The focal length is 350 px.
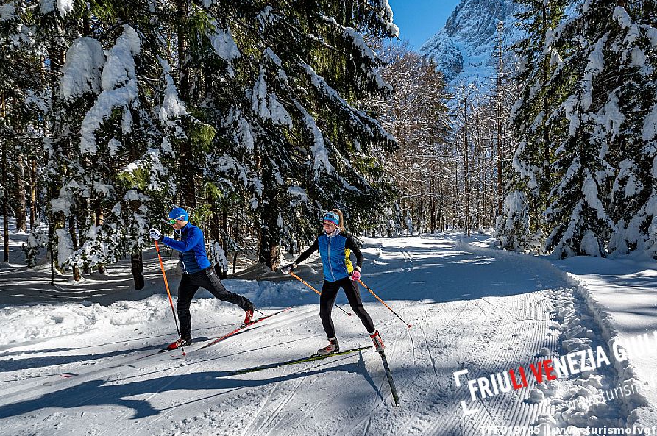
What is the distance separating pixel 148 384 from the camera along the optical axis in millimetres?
4172

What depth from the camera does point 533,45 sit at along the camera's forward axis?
19.0m

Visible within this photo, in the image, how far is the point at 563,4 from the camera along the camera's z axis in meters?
16.7

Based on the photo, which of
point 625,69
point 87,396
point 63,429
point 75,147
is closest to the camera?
point 63,429

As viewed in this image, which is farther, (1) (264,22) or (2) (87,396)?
(1) (264,22)

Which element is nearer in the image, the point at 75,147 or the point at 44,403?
the point at 44,403

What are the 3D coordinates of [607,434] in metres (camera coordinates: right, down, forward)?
(2.31, 1.79, 2.96)

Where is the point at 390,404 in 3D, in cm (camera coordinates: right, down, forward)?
(64, 193, 368)

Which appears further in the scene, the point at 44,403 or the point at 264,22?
the point at 264,22

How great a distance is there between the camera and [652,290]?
7391 mm

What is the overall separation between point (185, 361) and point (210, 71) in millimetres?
6667

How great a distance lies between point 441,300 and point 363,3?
860cm

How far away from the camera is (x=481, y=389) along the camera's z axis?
12.9 ft

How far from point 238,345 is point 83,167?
18.4ft

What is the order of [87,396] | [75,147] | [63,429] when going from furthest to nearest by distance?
1. [75,147]
2. [87,396]
3. [63,429]

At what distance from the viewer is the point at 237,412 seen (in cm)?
358

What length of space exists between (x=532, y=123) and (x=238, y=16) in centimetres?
1230

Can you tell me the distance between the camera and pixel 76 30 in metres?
7.79

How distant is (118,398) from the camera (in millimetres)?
3847

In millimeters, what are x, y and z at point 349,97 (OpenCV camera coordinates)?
(708, -4023, 11648)

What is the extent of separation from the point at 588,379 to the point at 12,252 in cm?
2066

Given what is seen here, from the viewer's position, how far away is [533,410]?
3455 millimetres

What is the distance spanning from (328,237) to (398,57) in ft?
79.1
